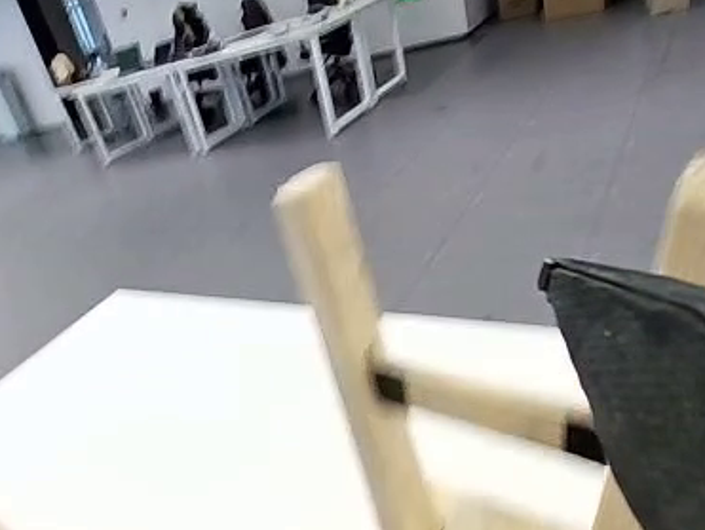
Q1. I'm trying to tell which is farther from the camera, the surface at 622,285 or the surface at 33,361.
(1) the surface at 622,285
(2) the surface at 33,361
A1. (2) the surface at 33,361

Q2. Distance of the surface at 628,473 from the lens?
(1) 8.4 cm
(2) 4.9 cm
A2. (1) 8.4 cm

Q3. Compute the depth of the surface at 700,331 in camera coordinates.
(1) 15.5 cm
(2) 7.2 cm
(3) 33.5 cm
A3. (2) 7.2 cm

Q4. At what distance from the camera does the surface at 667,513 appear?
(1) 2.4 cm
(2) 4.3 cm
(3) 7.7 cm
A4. (3) 7.7 cm

